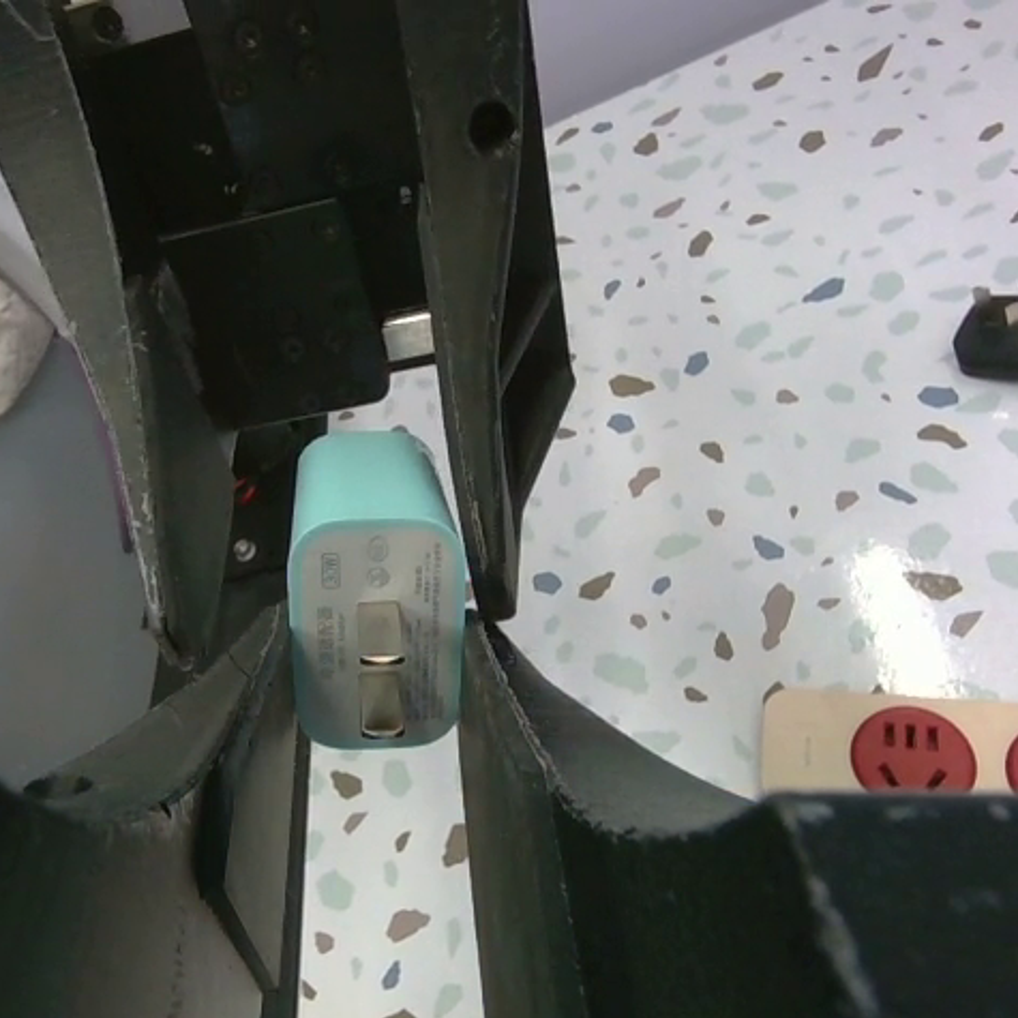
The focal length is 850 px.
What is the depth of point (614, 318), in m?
0.498
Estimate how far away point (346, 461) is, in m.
0.145
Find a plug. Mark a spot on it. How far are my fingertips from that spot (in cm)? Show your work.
Where the fingertips would meet: pixel (379, 628), depth ≈ 14.9 cm
Plug: pixel (1006, 337), depth ≈ 35.6 cm
Ahead = object depth - fingertip depth = 35.6 - 14.9 = 20.7 cm
Right of the fingertips ≈ 26.6 cm
Down from the fingertips ≈ -9.9 cm
Straight-line distance = √(ahead² + right² + down²) = √(20.7² + 26.6² + (-9.9)²) = 35.1 cm
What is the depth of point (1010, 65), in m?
0.458
